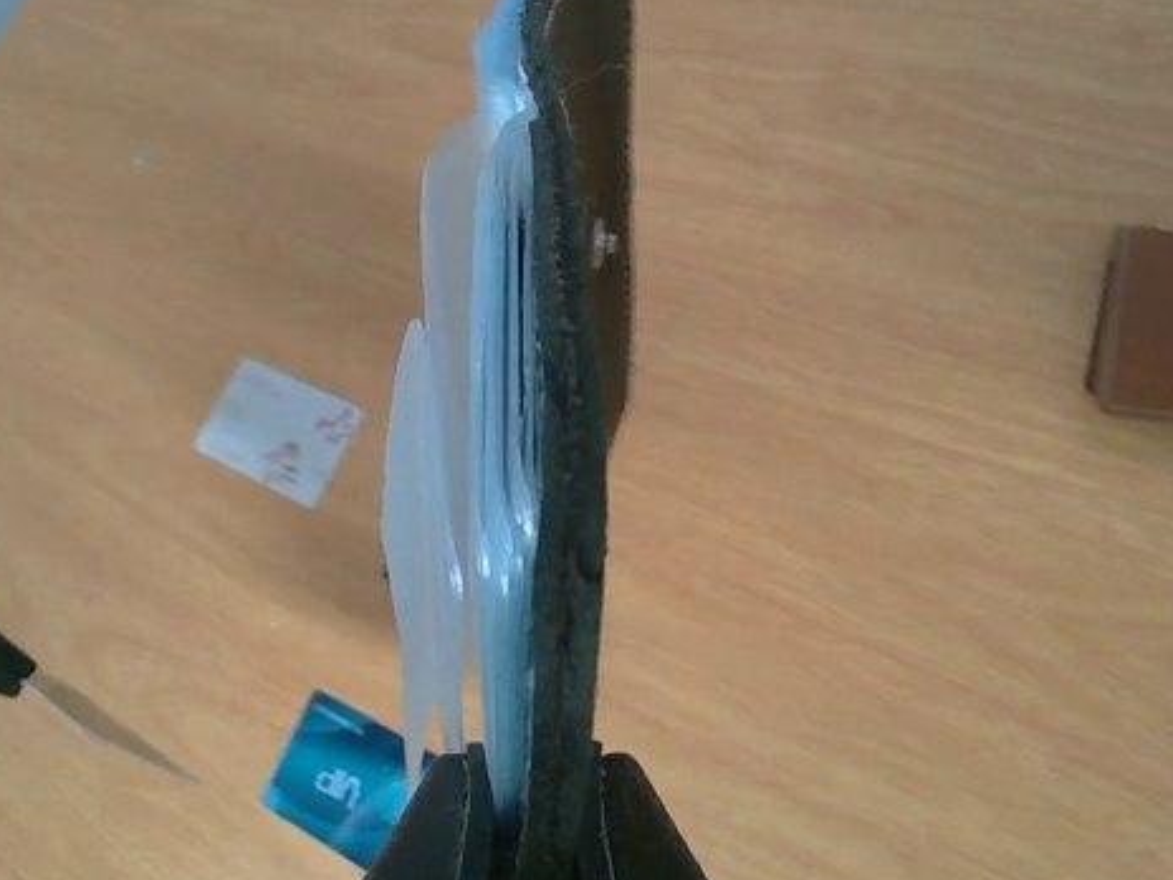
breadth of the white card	54 millimetres
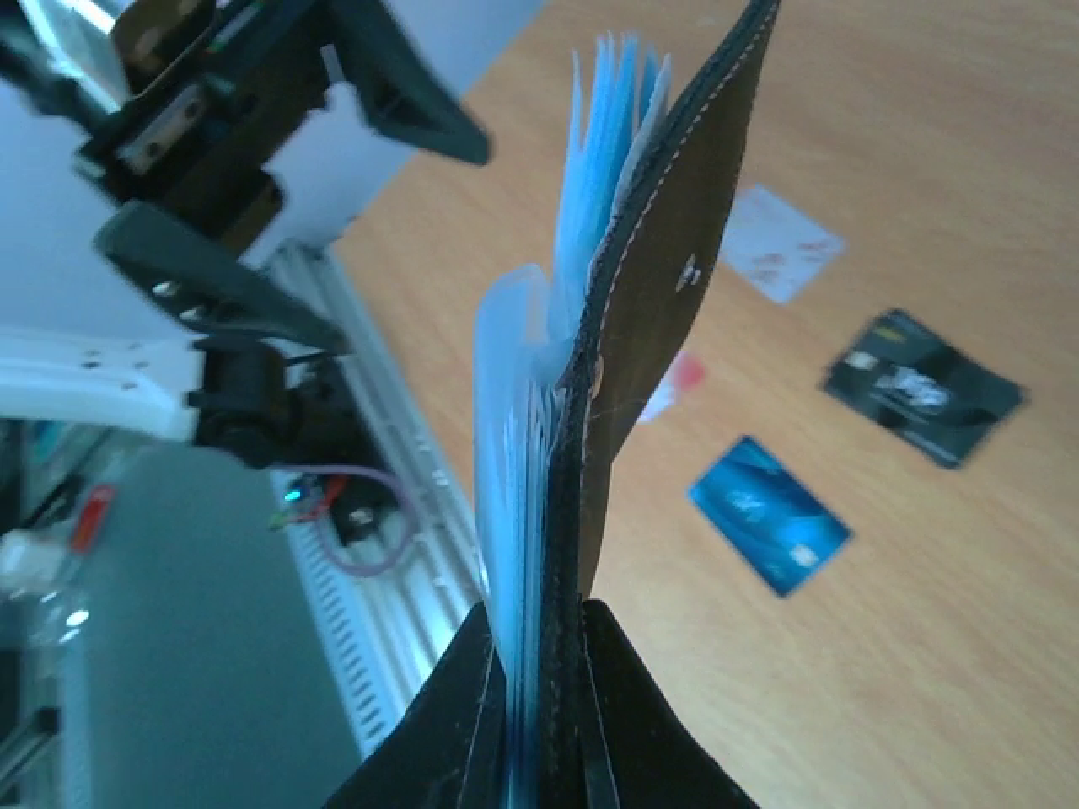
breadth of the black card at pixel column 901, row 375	55 millimetres
